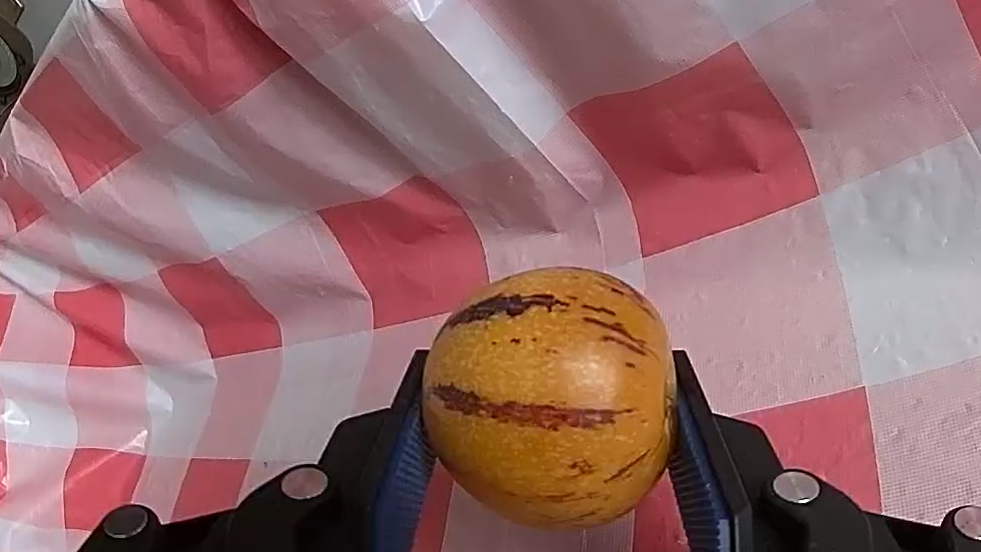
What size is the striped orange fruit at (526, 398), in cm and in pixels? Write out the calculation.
Actual span: about 4.2 cm
Edge pixels: (421, 398), (676, 398)
Span in the image = 676 - 421 = 255 px
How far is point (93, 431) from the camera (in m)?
0.265
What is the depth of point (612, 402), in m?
0.088
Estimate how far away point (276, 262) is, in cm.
23.2
